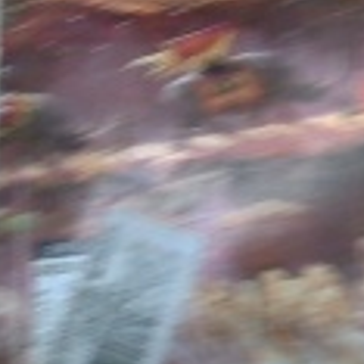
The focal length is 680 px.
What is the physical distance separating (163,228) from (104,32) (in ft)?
0.170

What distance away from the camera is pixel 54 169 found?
0.141m

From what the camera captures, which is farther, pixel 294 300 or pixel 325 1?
pixel 325 1

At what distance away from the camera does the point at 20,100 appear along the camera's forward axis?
14.9 centimetres

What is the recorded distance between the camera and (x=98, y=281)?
13.0 cm

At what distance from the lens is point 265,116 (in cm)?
14.8

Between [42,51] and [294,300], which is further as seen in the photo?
[42,51]

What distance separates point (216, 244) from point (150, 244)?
13 mm

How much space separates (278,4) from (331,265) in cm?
6.1

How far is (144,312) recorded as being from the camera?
0.418 feet

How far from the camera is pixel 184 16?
6.21 inches

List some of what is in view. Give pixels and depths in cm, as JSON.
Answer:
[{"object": "barcode sticker", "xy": [119, 331], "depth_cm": 12.5}]

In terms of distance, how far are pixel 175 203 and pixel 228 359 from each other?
3.3cm

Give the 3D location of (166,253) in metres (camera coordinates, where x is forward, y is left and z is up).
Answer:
(0.133, 0.003, -0.014)

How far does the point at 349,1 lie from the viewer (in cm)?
15.8

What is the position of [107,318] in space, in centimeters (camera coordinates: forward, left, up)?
(12.6, 1.4, -2.6)

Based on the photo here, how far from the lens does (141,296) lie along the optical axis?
0.129 meters
